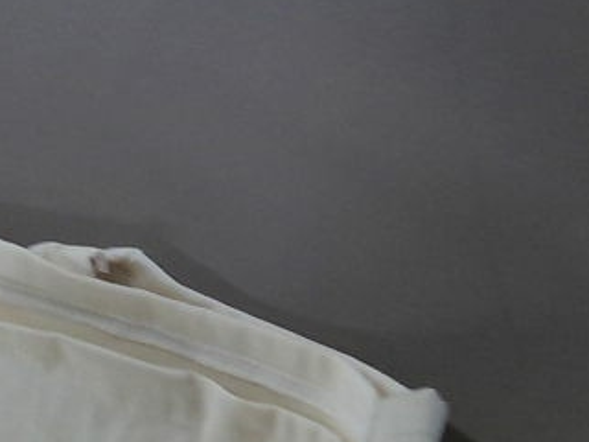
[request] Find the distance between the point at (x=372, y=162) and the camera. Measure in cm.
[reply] 27.5cm.
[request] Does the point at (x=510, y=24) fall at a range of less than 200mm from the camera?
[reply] No.
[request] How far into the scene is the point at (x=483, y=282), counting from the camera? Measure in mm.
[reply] 263mm.
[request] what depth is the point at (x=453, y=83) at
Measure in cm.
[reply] 26.8cm.
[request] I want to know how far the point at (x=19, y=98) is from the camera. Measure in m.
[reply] 0.315m.
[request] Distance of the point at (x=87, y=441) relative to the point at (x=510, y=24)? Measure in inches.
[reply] 7.5in.
